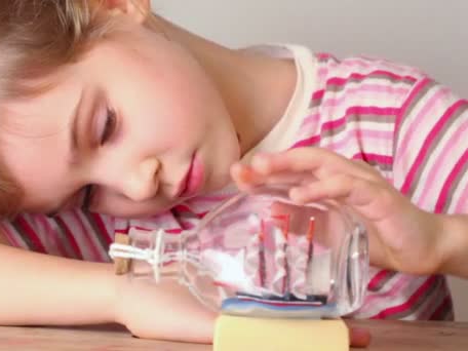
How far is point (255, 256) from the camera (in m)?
1.260
